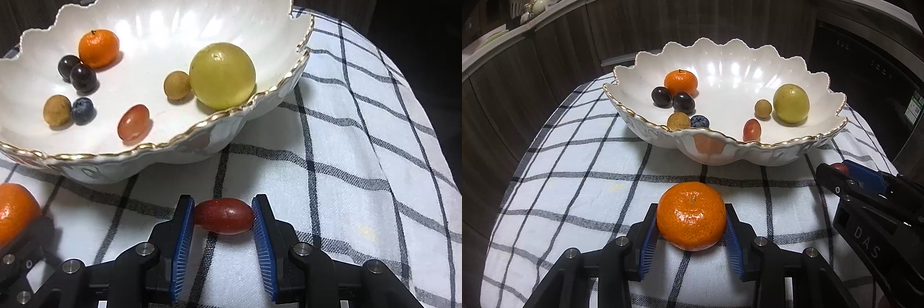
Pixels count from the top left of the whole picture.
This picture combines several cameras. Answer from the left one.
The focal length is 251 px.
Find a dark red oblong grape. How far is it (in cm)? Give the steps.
Location: (224, 216)
Opposite edges: (224, 197), (224, 235)
Size in pixels = 235 - 197 = 38 px
Real size: about 1.8 cm
Distance = focal length * real size / size in pixels = 251 * 1.8 / 38 = 11.9 cm
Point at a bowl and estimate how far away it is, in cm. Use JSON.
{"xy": [178, 155], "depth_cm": 11.1}
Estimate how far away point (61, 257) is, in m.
0.117
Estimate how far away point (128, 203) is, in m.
0.146
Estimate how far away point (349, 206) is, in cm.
13.4
